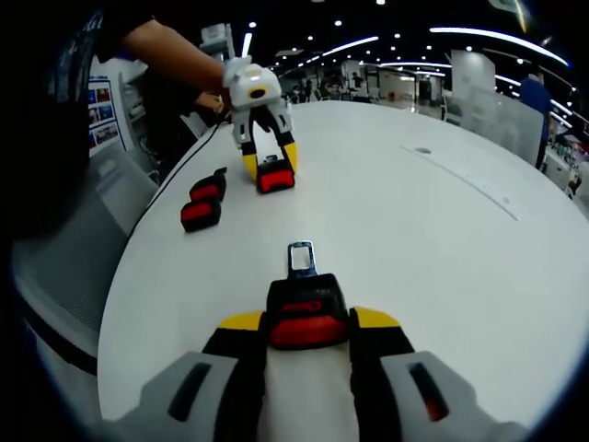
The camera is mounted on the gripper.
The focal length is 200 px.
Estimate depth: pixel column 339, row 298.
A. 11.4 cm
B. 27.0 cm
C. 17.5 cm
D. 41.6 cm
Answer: A. 11.4 cm
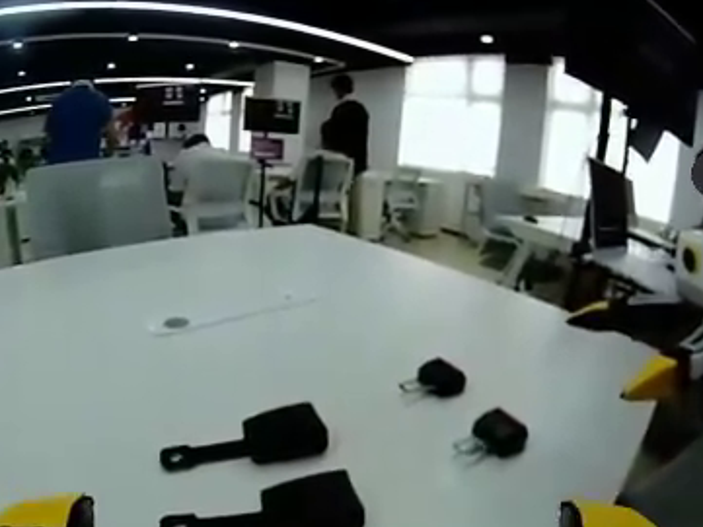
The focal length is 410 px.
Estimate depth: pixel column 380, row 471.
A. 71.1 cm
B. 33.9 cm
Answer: B. 33.9 cm
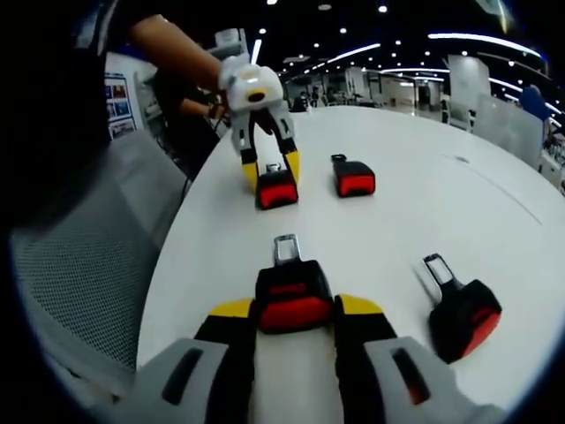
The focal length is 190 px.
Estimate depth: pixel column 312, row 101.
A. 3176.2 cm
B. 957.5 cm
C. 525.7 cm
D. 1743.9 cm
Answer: C. 525.7 cm
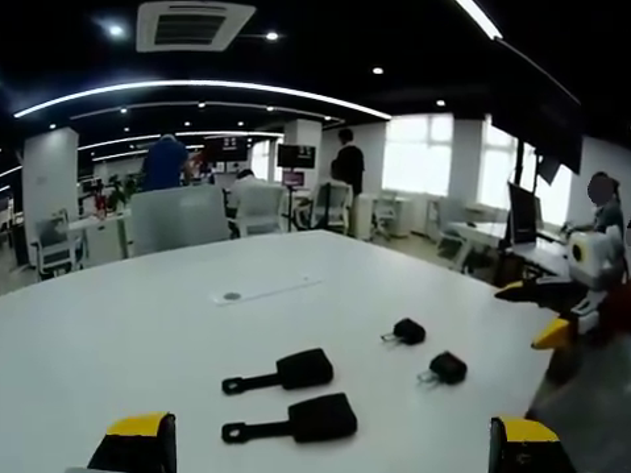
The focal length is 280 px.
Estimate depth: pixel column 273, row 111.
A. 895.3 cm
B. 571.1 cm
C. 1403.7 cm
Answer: B. 571.1 cm
